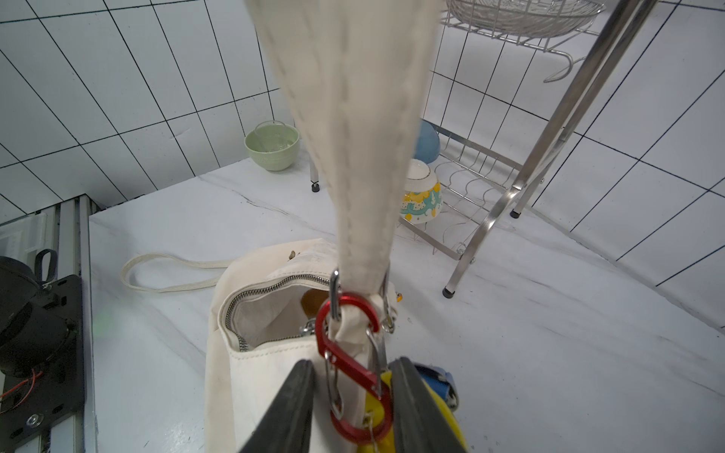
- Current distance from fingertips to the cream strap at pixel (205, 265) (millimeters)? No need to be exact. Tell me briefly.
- 395 mm from the fingertips.
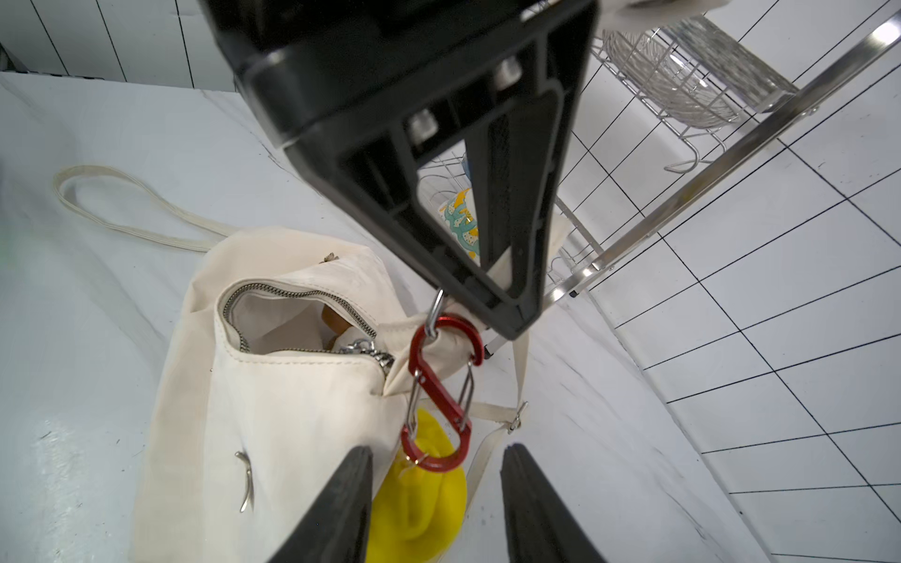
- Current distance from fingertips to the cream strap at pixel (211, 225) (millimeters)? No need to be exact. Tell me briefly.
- 396 mm from the fingertips.
